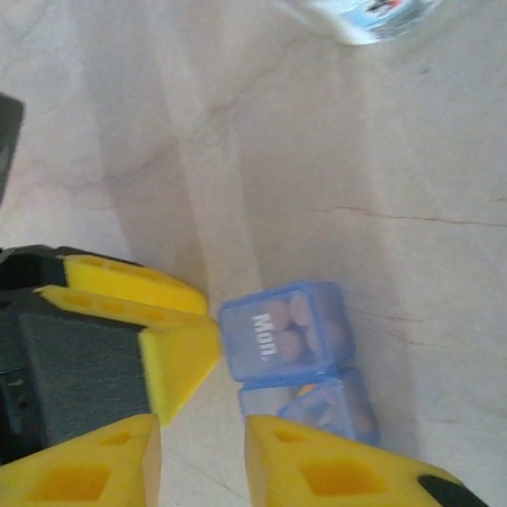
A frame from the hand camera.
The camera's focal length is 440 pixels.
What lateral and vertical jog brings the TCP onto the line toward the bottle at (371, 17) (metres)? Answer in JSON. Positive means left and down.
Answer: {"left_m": -0.045, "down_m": -0.082}
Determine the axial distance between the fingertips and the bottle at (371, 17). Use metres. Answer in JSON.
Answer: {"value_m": 0.069}
